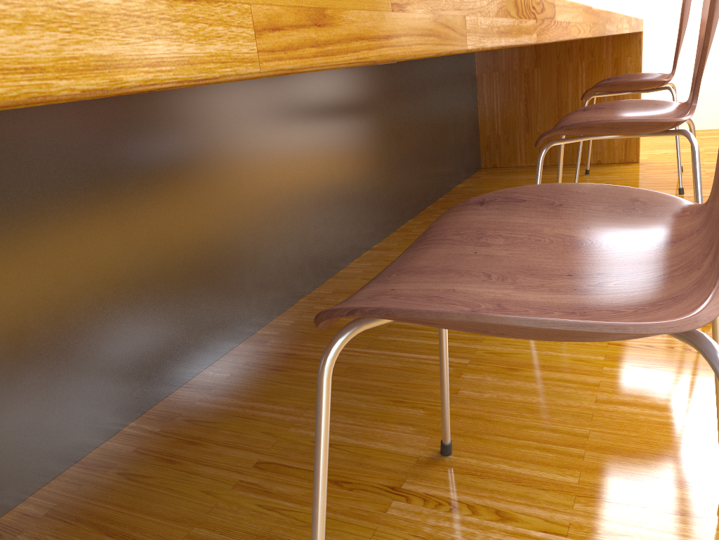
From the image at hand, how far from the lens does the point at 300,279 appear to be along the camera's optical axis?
1.61m

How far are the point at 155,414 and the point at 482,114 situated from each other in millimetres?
2368

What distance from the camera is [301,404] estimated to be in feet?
3.64

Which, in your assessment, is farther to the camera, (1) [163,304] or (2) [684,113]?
(2) [684,113]

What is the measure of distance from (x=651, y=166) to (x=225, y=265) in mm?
2107

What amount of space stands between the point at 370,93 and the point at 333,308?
1.60m

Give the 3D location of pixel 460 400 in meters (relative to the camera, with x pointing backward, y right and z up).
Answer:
(-1.06, 0.17, -0.22)

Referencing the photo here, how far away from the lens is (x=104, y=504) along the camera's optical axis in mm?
901

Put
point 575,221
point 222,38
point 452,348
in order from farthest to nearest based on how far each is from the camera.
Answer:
point 452,348
point 575,221
point 222,38

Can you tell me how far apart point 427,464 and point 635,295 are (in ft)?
1.70

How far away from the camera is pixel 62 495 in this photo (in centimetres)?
93

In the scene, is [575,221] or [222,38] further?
[575,221]

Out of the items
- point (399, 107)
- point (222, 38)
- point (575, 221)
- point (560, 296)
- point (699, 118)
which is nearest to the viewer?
point (222, 38)

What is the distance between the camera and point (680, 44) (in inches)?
83.6

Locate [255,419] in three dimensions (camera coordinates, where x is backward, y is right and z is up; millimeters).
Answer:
(-1078, -180, -258)

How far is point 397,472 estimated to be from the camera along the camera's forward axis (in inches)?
35.2

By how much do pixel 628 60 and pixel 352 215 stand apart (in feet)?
5.31

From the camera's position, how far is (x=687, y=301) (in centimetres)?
41

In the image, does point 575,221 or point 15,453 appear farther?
point 15,453

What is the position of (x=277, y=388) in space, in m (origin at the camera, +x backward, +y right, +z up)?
(-1.18, -0.15, -0.22)

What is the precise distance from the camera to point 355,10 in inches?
10.5

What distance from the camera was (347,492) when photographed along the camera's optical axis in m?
0.86

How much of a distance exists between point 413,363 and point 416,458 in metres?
0.31
